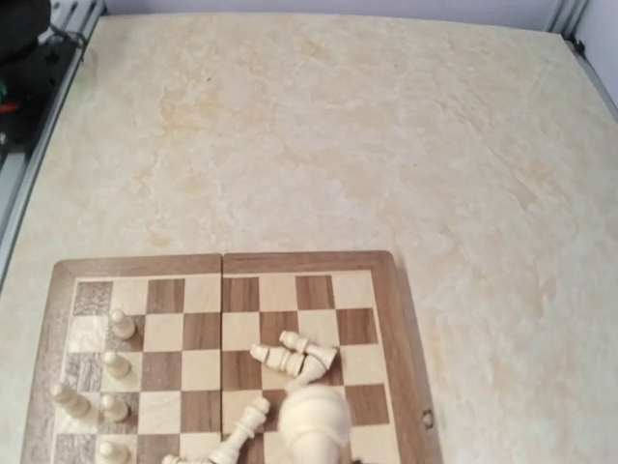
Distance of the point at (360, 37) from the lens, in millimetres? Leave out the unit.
643

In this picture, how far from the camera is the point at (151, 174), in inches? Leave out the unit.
18.9

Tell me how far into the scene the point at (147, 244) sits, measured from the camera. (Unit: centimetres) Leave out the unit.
43.3

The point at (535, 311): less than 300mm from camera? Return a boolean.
False

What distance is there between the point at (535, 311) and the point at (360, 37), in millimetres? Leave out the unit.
426

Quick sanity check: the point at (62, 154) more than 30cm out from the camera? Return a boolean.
True

